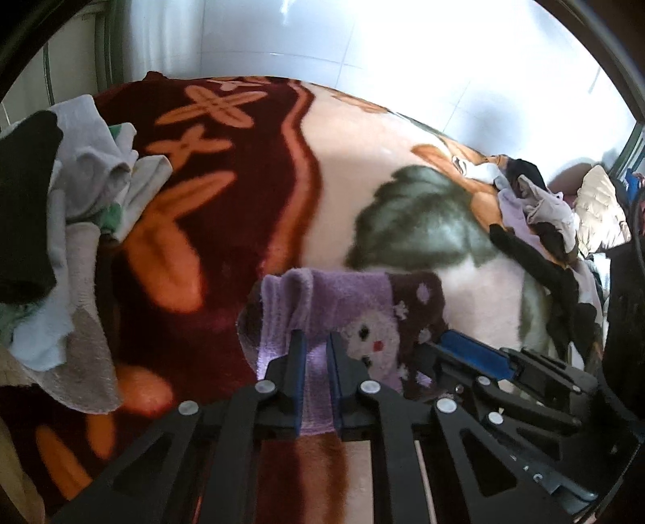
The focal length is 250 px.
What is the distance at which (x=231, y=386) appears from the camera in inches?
4.77

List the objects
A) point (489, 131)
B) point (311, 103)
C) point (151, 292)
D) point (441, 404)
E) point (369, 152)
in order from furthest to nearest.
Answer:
point (489, 131), point (311, 103), point (369, 152), point (151, 292), point (441, 404)

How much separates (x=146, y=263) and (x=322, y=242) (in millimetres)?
126

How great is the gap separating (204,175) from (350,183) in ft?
0.464

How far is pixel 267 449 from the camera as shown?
11.0 cm

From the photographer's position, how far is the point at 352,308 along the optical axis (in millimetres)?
123

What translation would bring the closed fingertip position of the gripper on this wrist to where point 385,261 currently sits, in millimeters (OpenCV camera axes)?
(54, -45, 48)

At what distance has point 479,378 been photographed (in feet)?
0.296

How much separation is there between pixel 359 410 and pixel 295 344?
1.60 inches

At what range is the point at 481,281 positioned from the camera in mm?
193

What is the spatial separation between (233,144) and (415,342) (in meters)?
0.256

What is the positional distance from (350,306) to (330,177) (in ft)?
0.503

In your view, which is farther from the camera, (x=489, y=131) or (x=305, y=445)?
(x=489, y=131)

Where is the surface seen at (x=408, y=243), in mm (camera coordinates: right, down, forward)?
(80, -26, 194)

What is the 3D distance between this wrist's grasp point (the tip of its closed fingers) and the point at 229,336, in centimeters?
4.8

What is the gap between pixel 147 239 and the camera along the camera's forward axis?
148 mm

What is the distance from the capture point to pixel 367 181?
0.787 feet

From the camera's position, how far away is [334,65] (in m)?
0.410

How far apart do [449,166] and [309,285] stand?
37.4cm

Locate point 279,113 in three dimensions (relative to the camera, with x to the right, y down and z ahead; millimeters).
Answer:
(-49, -234, 299)

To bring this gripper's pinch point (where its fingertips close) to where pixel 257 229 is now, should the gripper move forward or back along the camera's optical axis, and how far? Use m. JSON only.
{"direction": "forward", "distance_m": 0.042}

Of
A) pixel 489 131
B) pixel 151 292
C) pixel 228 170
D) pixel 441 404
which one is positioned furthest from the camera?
pixel 489 131

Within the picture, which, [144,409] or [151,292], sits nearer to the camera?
[144,409]

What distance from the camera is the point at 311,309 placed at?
0.114m

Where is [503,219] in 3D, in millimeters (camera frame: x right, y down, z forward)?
(295, -87, 293)

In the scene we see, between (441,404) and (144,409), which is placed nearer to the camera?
(441,404)

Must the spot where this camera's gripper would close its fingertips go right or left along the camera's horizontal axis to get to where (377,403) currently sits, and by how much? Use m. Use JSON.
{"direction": "right", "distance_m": 0.020}
